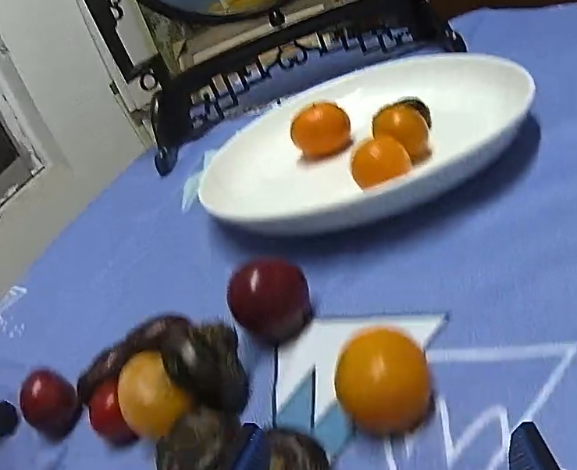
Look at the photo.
How much farther away does the point at (58, 154) sit than the point at (86, 457)?
A) 44.7 centimeters B) 115.5 centimeters C) 71.9 centimeters D) 185.7 centimeters
B)
distance from camera to the point at (184, 228)?
A) 19.4 centimeters B) 40.6 centimeters
B)
Is the camera closer to the point at (246, 30) than to the point at (329, 384)?
A) No B) Yes
A)
How far into the scene is the point at (153, 443), counting from the camera?
A) 21.8 centimeters B) 13.7 centimeters C) 8.6 centimeters
A)
Say how far the point at (151, 355) is from the point at (246, 30).
A) 142.0 centimeters B) 299.0 centimeters C) 67.4 centimeters D) 629.9 centimeters
A)
How far is the point at (151, 355) from me, looking through this camera?
A) 13.3 centimeters B) 22.0 centimeters C) 8.0 centimeters
B)
how far is the point at (329, 384) from the point at (58, 154) in real life
A) 75.9 centimeters B) 144.2 centimeters
B)
